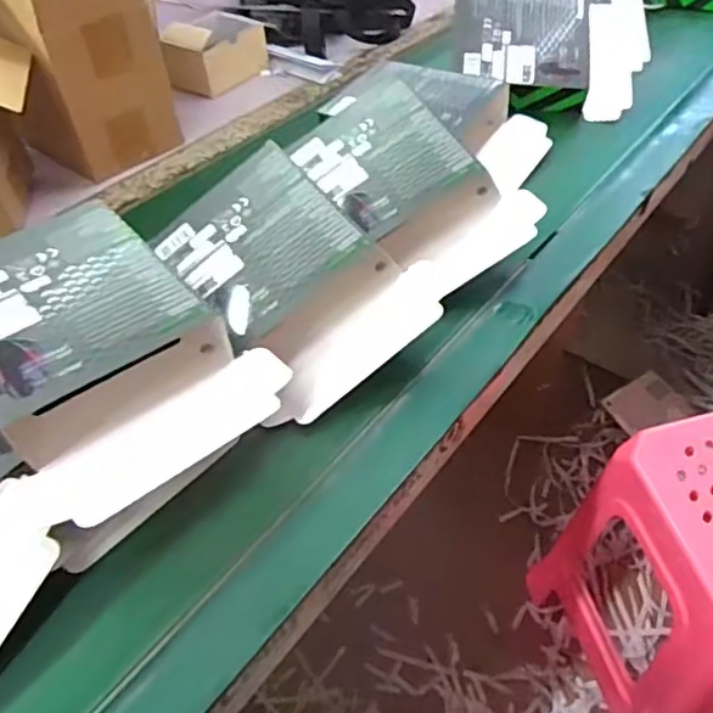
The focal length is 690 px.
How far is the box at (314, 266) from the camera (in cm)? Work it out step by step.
Opposite edges: (206, 192), (363, 381)
Real span ≈ 22.0 cm
Apparent span = √((363 − 206)² + (381 − 192)²) = 246 px
Depth = focal length × real span / apparent span = 690 × 22.0 / 246 = 61.7 cm
